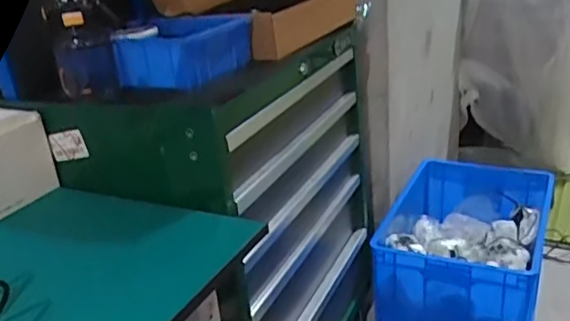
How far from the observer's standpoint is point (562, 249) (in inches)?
74.82

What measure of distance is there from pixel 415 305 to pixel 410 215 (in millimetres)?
487

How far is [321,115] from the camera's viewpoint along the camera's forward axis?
1338 millimetres

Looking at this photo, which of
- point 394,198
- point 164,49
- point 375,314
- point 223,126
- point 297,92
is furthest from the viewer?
point 394,198

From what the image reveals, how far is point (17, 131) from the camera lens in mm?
863

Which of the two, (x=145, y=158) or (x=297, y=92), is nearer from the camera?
(x=145, y=158)

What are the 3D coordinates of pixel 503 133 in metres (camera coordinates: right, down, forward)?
(1.029, -0.129, 2.684)

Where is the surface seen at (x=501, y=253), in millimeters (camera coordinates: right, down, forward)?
(621, 265, 1639)

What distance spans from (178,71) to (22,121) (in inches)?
9.75

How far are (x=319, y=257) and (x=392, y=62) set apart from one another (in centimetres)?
62.3

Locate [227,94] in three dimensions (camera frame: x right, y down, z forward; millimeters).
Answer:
(-90, -104, 903)

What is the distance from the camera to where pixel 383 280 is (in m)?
1.54

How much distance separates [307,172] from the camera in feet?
4.73

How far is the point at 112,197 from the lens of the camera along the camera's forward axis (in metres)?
0.91

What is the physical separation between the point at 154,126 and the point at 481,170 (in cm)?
129.6

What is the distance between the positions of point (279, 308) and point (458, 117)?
1.30 m

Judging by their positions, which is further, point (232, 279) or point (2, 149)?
point (232, 279)

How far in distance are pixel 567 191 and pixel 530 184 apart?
1.655 feet

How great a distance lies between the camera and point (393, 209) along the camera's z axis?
75.69 inches

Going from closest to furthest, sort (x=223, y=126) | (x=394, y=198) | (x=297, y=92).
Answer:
(x=223, y=126)
(x=297, y=92)
(x=394, y=198)

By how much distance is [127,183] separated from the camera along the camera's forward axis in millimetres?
899

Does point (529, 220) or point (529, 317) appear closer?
point (529, 317)

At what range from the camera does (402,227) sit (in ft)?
6.42
